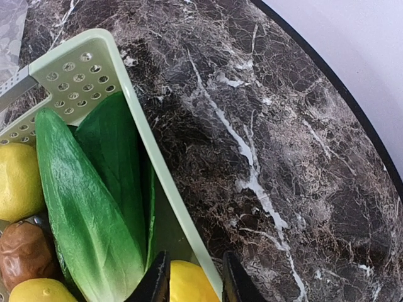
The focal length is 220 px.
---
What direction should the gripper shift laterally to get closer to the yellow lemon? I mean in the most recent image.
left

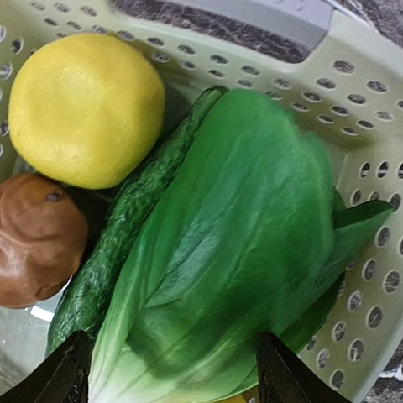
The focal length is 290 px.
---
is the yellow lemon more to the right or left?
left

